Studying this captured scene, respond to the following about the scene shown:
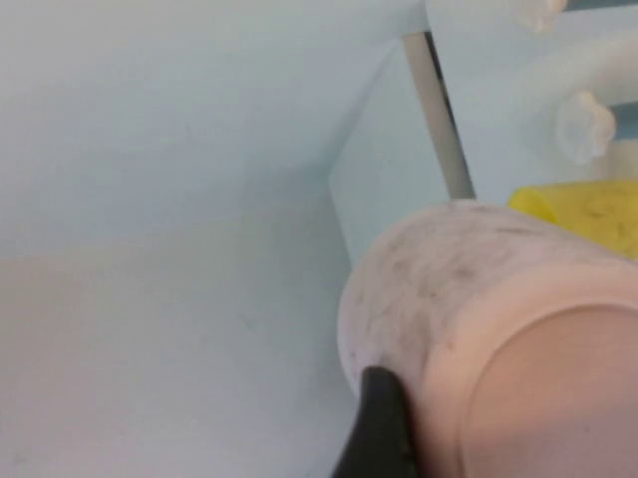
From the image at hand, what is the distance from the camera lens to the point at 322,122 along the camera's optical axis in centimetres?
101.1

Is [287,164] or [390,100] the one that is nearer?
[390,100]

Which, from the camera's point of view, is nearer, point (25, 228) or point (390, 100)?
point (390, 100)

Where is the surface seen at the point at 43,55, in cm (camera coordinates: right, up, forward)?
(-28.6, 20.6, 63.8)

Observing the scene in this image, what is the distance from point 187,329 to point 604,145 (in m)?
1.156

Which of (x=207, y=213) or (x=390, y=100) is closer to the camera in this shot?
(x=390, y=100)

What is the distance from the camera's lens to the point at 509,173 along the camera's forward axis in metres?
0.591

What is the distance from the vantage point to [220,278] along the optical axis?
1362mm

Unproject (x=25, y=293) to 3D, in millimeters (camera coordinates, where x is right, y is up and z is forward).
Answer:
(-600, -85, 1256)

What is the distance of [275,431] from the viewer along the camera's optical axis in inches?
53.44

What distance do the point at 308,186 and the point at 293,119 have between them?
1.227 ft

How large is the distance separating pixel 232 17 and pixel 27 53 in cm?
21.5

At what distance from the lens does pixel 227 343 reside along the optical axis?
1.351 metres

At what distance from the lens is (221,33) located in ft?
2.229

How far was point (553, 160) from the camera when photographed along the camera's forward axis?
0.518m

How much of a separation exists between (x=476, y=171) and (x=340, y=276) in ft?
2.624

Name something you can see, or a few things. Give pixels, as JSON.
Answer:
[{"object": "cup", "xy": [470, 289]}]

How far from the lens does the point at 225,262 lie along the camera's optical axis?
1.368m
